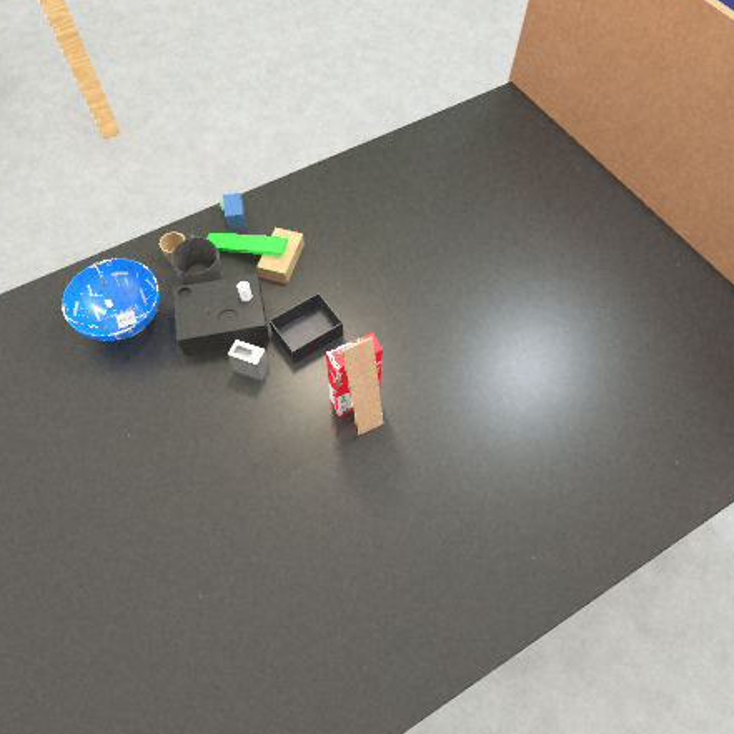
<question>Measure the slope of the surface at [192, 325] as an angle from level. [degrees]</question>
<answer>0</answer>
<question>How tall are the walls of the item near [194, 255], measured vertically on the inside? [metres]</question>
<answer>0.07</answer>
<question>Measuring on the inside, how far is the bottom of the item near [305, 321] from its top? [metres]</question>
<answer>0.04</answer>
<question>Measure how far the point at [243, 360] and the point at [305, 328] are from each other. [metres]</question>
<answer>0.17</answer>
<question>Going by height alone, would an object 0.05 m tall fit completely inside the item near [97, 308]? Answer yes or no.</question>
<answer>yes</answer>
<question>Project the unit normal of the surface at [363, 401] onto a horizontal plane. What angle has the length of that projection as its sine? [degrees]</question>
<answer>76</answer>
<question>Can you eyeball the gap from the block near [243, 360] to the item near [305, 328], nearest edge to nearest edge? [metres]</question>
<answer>0.05</answer>
